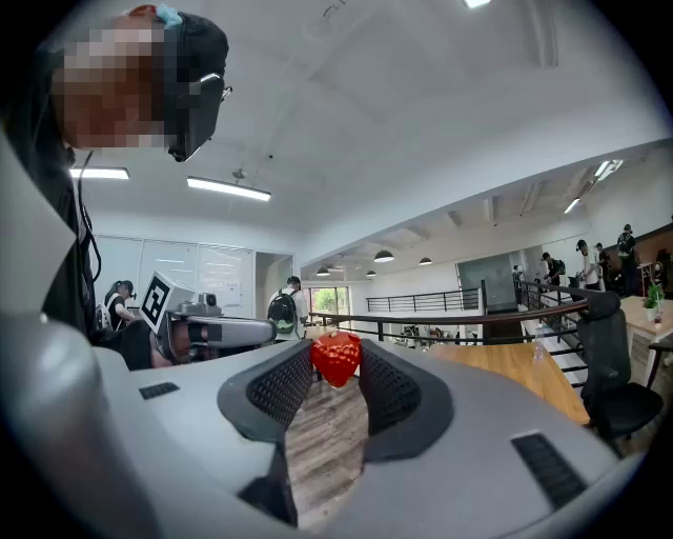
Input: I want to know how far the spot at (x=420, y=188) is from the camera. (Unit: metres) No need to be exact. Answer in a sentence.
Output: The distance from the camera to the spot at (x=420, y=188) is 1.4 meters.
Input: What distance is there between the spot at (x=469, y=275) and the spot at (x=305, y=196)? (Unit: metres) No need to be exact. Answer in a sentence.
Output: The straight-line distance between the spot at (x=469, y=275) and the spot at (x=305, y=196) is 5.7 meters.
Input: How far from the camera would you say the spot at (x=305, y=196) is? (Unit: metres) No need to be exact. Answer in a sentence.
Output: From the lens, the spot at (x=305, y=196) is about 2.9 meters away.
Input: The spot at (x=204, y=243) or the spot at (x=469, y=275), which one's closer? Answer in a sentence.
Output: The spot at (x=469, y=275) and the spot at (x=204, y=243) differ in depth, and the closer of them is the spot at (x=204, y=243).
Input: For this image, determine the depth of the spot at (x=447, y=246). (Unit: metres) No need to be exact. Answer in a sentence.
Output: From where the picture was taken, the spot at (x=447, y=246) is about 5.0 meters away.
